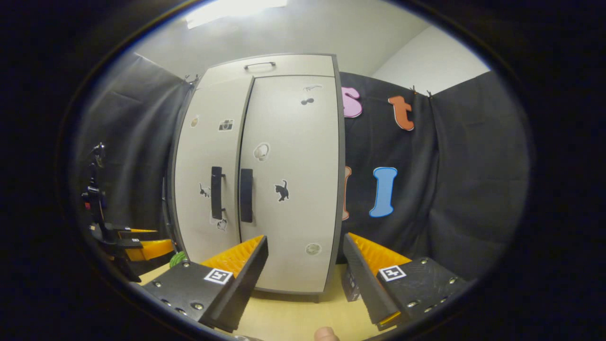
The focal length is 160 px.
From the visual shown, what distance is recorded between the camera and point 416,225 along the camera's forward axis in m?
0.683

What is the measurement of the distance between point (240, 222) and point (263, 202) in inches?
3.54

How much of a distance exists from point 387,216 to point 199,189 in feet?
2.846

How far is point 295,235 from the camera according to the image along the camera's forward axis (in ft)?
1.082

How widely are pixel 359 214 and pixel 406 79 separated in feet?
4.342

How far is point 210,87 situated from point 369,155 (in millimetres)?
766

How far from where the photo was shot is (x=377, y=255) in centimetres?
8.9

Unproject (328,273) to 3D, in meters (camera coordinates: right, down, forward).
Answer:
(0.069, 0.311, 0.326)

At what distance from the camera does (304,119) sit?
0.346m

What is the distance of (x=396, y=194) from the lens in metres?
0.712

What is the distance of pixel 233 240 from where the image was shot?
319 millimetres

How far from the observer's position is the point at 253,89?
0.357m

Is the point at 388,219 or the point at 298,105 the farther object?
the point at 388,219

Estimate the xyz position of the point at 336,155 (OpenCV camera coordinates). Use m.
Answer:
(0.077, -0.048, 0.342)

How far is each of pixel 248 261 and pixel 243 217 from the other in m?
0.267

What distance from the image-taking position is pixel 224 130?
32.8 cm

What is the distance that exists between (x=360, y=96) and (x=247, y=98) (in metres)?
0.657

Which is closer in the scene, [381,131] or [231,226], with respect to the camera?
[231,226]

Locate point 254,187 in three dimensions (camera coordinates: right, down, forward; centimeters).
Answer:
(-11.2, 3.7, 33.4)

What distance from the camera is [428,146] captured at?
64.7cm

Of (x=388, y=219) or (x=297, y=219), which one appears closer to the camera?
(x=297, y=219)
